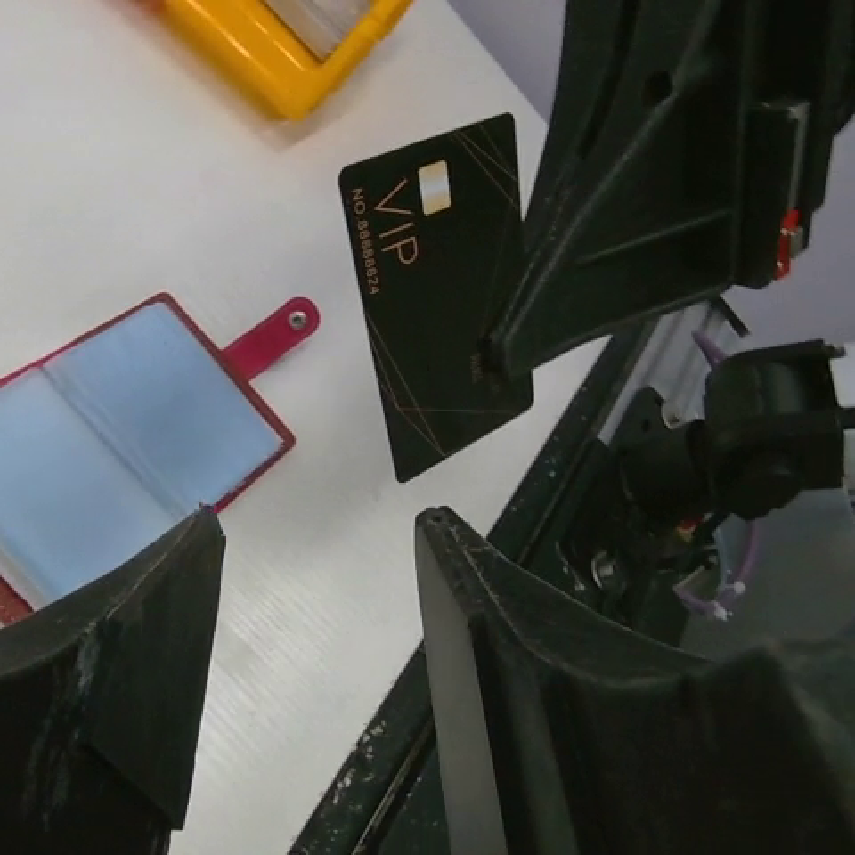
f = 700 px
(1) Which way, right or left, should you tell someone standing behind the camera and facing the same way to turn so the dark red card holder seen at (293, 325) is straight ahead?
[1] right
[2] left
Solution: [2]
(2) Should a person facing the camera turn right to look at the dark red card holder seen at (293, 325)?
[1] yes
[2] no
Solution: [1]
